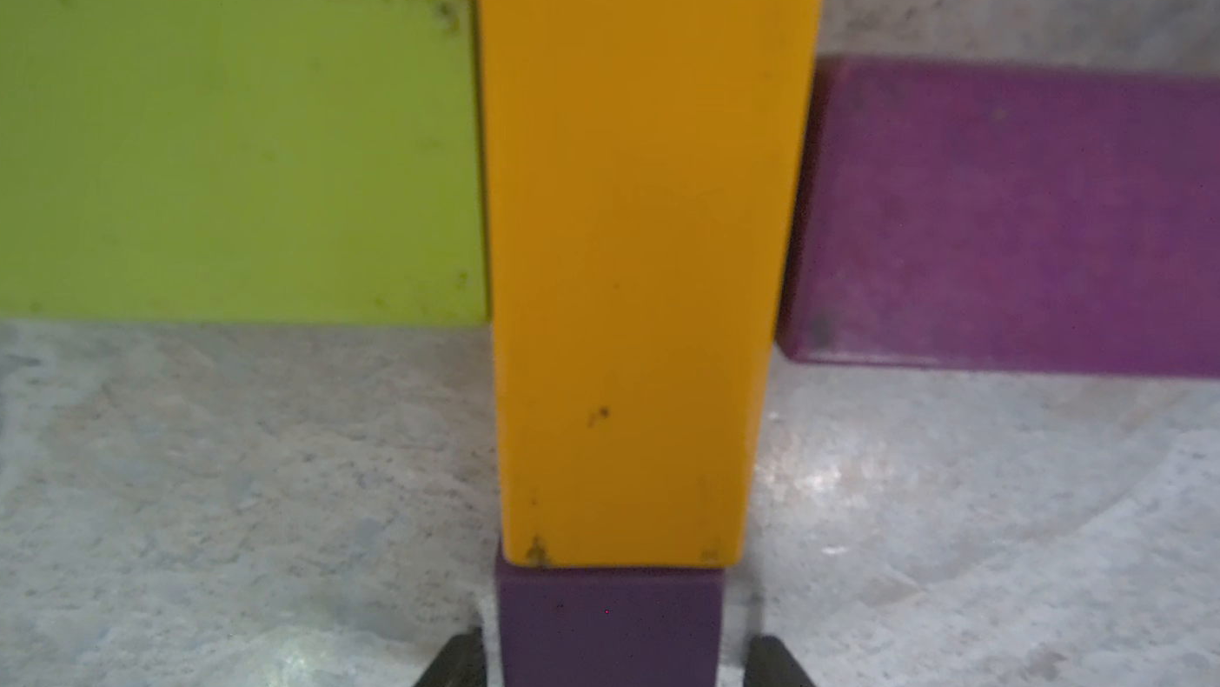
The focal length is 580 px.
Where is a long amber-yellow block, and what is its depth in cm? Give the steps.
Location: (646, 183)
Edge pixels: (486, 173), (798, 173)
Span in pixels = 798 - 486 = 312 px
True span: about 2.9 cm
Depth = focal length * true span / span in pixels = 580 * 2.9 / 312 = 5.4 cm
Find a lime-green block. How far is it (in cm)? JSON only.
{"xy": [156, 147], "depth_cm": 5.2}
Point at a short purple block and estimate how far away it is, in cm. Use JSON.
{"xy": [609, 683], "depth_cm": 7.6}
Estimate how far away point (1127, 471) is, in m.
0.083
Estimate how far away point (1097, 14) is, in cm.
6.2
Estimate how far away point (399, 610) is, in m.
0.091
